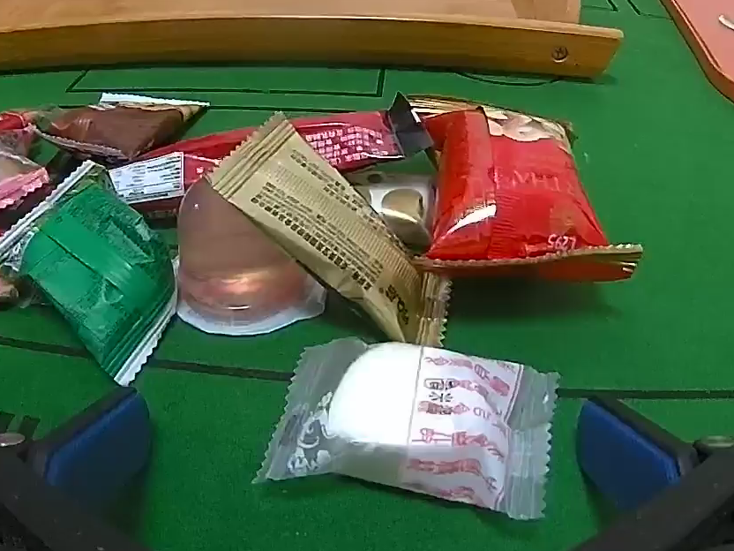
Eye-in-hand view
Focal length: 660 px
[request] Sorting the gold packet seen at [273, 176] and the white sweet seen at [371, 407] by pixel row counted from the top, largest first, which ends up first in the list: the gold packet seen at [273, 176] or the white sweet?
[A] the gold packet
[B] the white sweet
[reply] [B] the white sweet
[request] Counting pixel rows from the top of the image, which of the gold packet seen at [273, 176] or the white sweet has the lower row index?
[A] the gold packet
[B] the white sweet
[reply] [A] the gold packet
